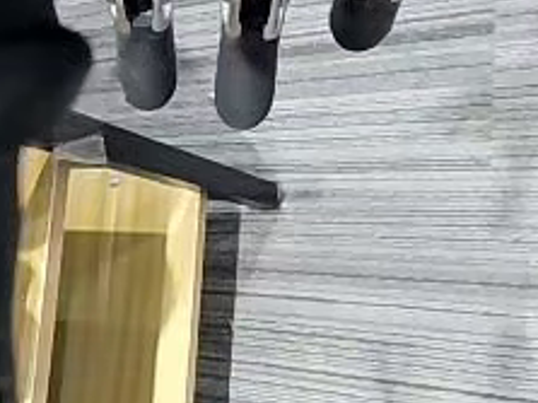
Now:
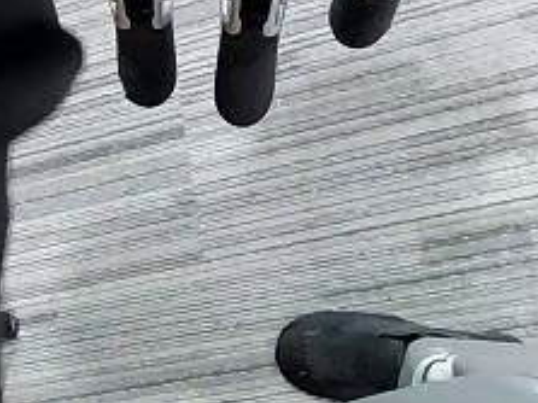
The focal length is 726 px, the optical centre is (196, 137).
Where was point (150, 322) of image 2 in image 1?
[420, 218]
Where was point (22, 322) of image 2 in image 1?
[287, 194]
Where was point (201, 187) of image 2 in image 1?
[501, 90]
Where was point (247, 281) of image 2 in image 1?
[536, 197]
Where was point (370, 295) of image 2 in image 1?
out of view
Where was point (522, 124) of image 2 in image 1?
out of view
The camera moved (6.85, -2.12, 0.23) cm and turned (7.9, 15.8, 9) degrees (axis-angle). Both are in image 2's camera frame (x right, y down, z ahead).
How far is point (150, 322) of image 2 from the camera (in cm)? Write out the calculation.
Same point in image 1: (420, 218)
Lens distortion: small
Without the rotation = (420, 218) rotated by (-7.9, -15.8, -9) degrees = (233, 295)
Shift in x = 233 - 150 = 83 px
Pixels from centre = 233 - 196 = 37 px
Depth = (focal length * move right - pixels from centre * move ahead) / shift = (726 * 6.85 - 37 * 0.23) / 83 = (4973.1 - 8.51) / 83 = 4964.59 / 83 = 59.8 cm
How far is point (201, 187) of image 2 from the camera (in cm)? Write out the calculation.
Same point in image 1: (501, 90)
Lens distortion: small
Without the rotation = (501, 90) rotated by (-7.9, -15.8, -9) degrees = (282, 162)
Shift in x = 282 - 201 = 81 px
Pixels from centre = 282 - 196 = 86 px
Depth = (focal length * move right - pixels from centre * move ahead) / shift = (726 * 6.85 - 86 * 0.23) / 81 = (4973.1 - 19.78) / 81 = 4953.32 / 81 = 61.2 cm
